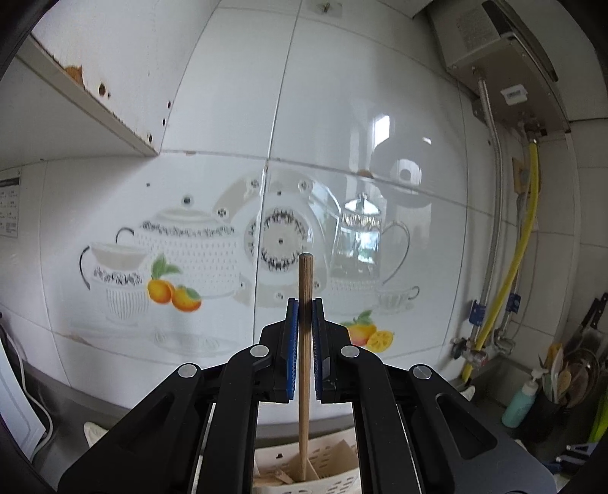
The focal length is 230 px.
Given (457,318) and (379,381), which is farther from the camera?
(457,318)

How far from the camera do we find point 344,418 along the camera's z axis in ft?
0.985

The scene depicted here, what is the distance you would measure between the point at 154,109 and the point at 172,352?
0.267 meters

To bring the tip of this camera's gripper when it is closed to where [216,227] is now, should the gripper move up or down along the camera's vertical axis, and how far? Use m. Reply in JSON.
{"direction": "up", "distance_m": 0.054}

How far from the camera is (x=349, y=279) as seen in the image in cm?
27.9

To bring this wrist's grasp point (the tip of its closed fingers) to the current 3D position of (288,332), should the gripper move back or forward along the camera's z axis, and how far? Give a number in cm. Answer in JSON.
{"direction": "back", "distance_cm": 3.8}

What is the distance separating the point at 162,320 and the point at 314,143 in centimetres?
27.0

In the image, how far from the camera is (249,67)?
218 millimetres

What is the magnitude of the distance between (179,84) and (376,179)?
271mm

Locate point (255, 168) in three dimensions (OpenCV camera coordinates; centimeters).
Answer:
(-5.4, -8.3, 23.6)

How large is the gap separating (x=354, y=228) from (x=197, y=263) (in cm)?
18.2

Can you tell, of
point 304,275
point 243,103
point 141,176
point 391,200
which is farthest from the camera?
point 391,200

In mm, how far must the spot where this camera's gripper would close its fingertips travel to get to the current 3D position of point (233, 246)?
136

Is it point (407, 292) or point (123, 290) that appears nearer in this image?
point (123, 290)

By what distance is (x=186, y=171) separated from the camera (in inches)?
8.50

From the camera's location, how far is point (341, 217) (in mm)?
268

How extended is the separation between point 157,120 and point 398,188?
0.298 metres

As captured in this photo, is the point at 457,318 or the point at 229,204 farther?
the point at 457,318

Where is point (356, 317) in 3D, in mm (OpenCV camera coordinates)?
(65, 92, 287)

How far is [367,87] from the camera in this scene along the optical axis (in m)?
0.261

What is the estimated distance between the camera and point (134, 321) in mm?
212

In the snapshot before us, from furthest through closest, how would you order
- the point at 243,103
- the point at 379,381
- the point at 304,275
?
the point at 243,103 > the point at 304,275 > the point at 379,381

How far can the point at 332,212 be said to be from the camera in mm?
264

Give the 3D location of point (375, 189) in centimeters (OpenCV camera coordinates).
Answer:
(8.6, -7.0, 27.7)

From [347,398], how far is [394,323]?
27.2 cm

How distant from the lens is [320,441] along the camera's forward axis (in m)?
0.227

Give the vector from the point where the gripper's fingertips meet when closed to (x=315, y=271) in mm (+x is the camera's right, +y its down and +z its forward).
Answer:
(10, -5, 135)
